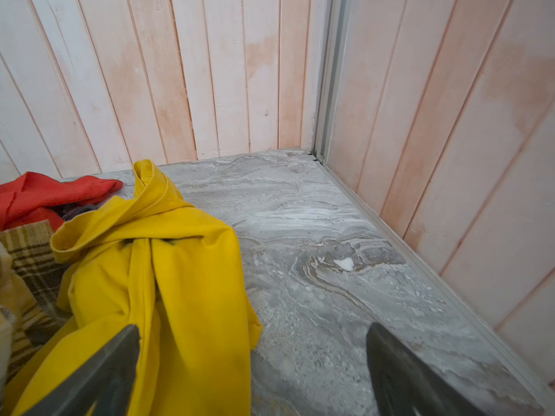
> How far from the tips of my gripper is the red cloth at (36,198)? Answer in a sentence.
Distance from the claw tips to the red cloth at (36,198) is estimated at 32.8 cm.
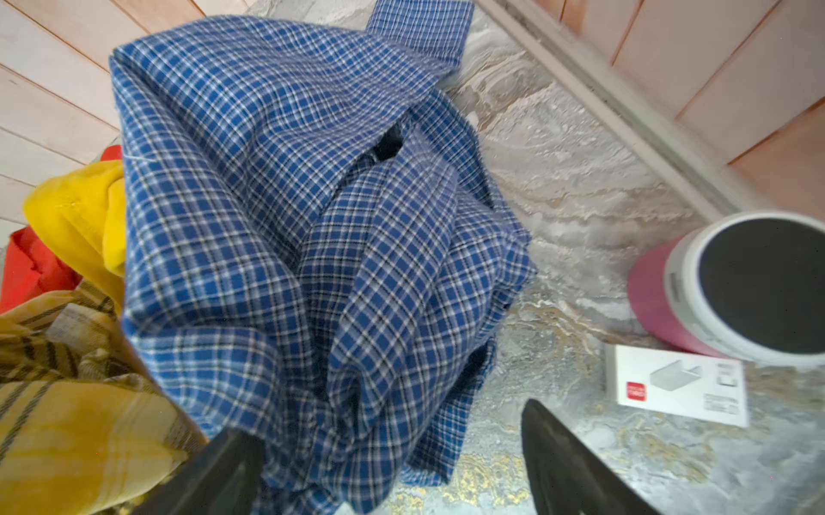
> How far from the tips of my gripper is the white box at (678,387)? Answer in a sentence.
Distance from the claw tips to the white box at (678,387) is estimated at 16.5 cm.
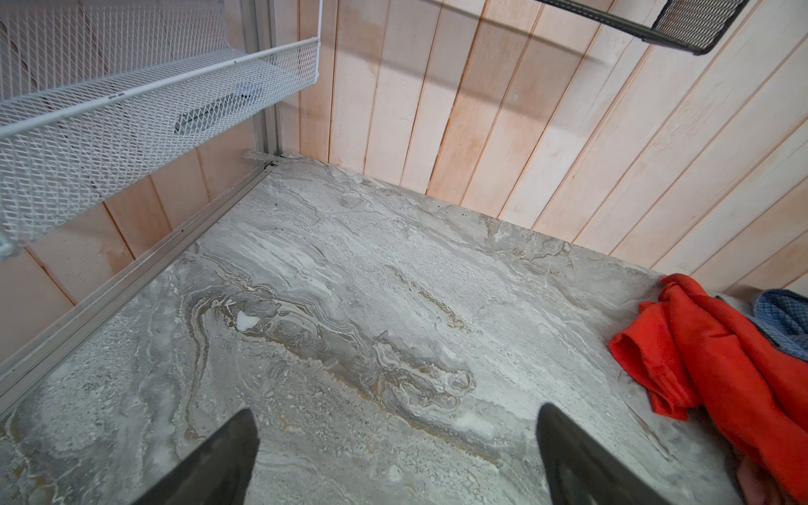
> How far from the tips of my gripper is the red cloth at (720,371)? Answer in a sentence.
Distance from the claw tips to the red cloth at (720,371) is estimated at 36.7 cm.
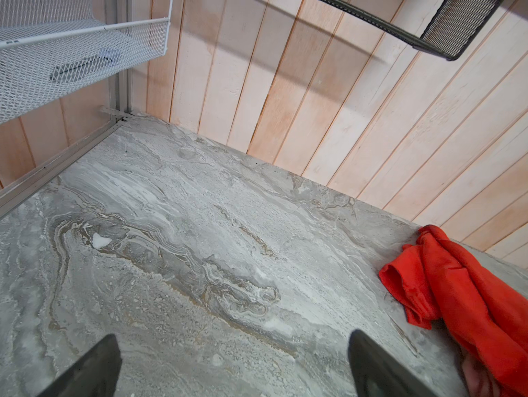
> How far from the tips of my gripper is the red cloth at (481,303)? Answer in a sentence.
Distance from the claw tips to the red cloth at (481,303) is estimated at 38.4 cm.
